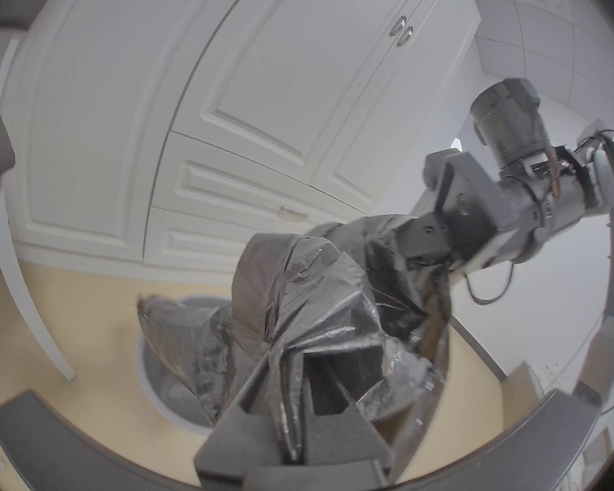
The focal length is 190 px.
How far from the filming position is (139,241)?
1.291ft

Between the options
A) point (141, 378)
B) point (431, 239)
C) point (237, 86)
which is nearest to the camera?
point (431, 239)

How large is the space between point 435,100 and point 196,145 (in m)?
0.93

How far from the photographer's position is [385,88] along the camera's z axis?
48.0 cm

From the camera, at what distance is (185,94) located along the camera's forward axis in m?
0.27

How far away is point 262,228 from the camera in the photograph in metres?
0.58

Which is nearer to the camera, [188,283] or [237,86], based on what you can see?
[237,86]

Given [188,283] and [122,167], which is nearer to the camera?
[122,167]

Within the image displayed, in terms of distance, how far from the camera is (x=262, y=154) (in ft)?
1.45

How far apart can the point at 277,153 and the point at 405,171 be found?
62.7 cm

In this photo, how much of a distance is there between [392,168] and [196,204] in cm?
73.2

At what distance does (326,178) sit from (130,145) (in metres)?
0.53

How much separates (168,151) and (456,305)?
8.100 ft

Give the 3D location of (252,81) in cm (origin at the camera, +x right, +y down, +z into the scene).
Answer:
(-11.0, -35.3, 32.0)

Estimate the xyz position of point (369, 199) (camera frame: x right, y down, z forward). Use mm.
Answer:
(260, -192, 771)

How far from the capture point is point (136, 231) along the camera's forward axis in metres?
0.38

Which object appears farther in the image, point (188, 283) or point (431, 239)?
point (188, 283)

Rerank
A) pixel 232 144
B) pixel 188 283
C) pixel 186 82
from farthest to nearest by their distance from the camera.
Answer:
1. pixel 188 283
2. pixel 232 144
3. pixel 186 82

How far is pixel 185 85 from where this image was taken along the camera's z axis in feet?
0.85

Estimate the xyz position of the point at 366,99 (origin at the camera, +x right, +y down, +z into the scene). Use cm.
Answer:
(18.7, -43.6, 47.8)

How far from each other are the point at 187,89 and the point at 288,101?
9.02 inches

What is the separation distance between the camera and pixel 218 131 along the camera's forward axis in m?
0.35

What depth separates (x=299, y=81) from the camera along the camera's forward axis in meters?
0.37
